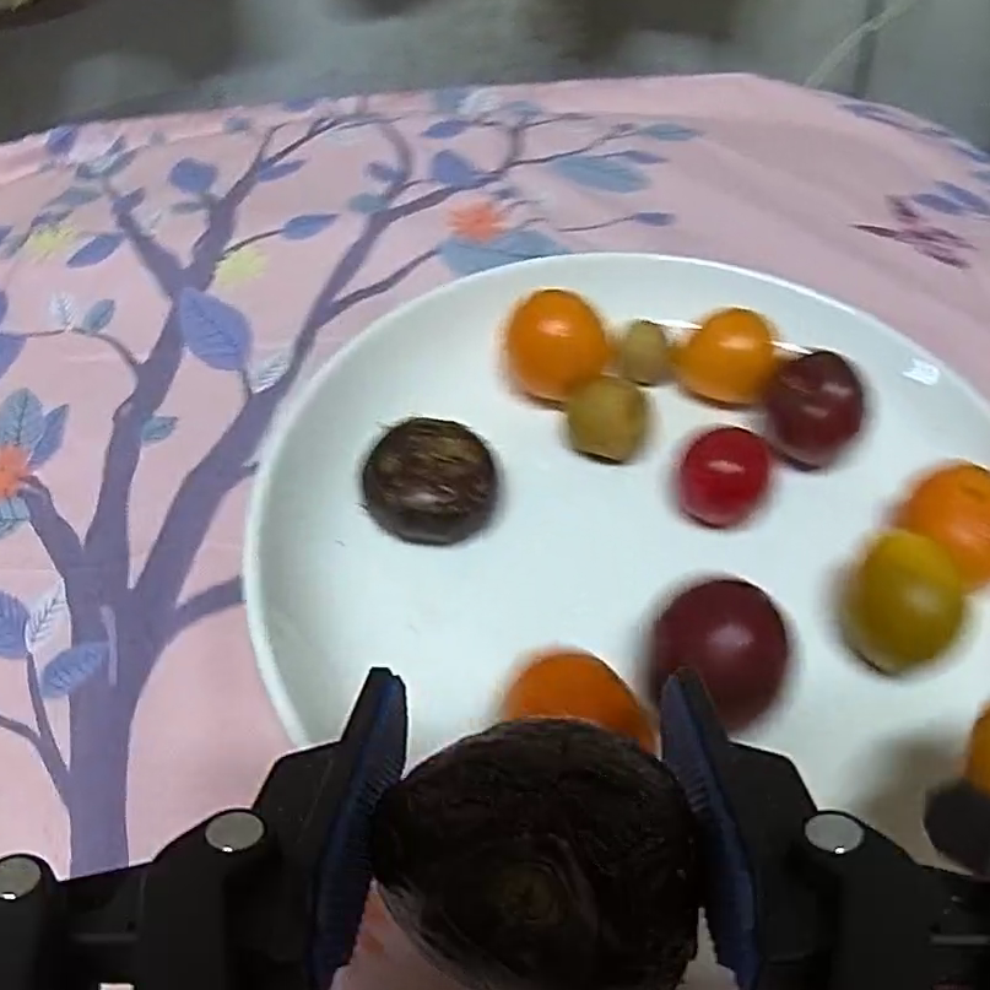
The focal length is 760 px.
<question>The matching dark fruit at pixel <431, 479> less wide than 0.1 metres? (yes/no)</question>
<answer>yes</answer>
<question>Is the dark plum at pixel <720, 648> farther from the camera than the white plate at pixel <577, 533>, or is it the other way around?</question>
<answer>the white plate</answer>
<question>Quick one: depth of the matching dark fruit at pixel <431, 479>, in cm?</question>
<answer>21.5 centimetres</answer>
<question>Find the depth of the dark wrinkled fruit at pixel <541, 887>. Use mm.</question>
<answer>81 millimetres</answer>
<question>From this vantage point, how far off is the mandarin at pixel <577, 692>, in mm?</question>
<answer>150 millimetres</answer>
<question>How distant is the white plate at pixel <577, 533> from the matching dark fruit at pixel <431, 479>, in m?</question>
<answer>0.049 metres</answer>
